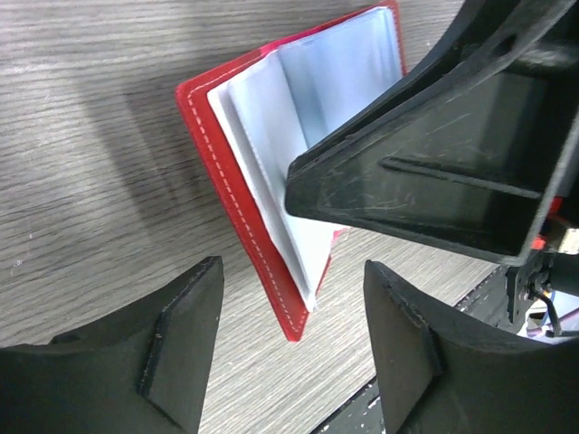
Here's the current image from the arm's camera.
How much distance separates the camera from pixel column 227, row 96? In cm, please. Answer in JSON.
=> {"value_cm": 13}
Tell me the distance from the viewpoint to pixel column 573, row 249. In cm, please. Answer in JSON.
=> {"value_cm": 12}
Along the viewing direction, how far away is pixel column 474, row 90? In cm, please. Answer in JSON.
=> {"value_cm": 11}
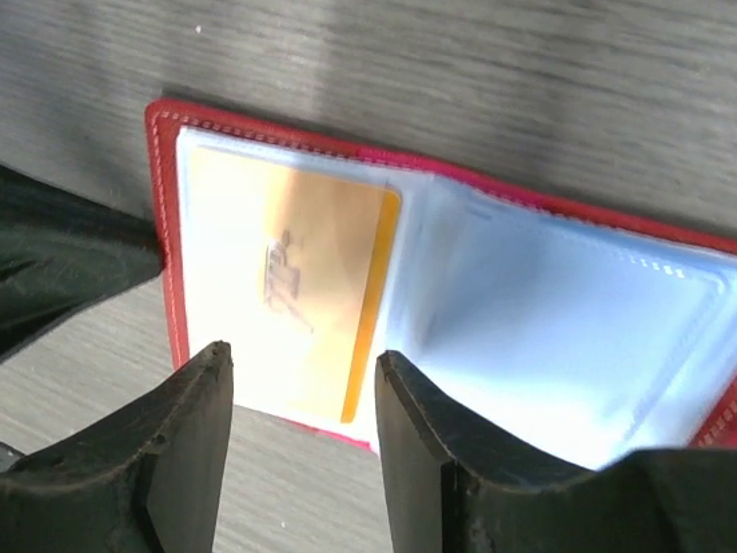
How much distance separates the camera from pixel column 158, row 365? In cm, please. Answer in JSON.
=> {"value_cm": 22}
Tell me the distance from the viewpoint to pixel column 598, row 452. In cm, please. Answer in JSON.
=> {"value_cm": 15}
Along the viewing direction, how far away is pixel column 80, row 319? In cm, please. Answer in JSON.
=> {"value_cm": 22}
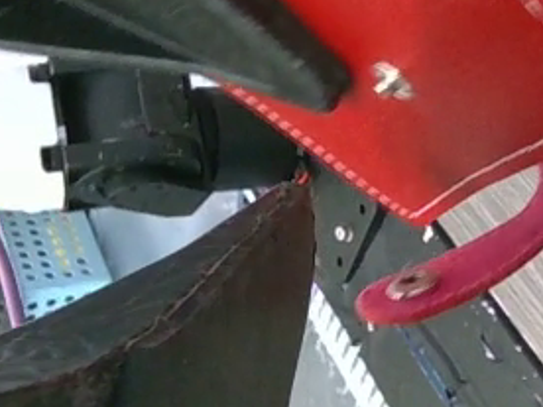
How much distance separates the camera from pixel column 30, row 266? In cm, please. Answer in JSON.
=> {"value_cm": 86}
Tell me the distance from the viewpoint to pixel column 63, row 146. In cm, please. Answer in JSON.
=> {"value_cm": 45}
Along the viewing direction, how far away is pixel column 484, row 58? In cm, please. Answer in JSON.
=> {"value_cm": 12}
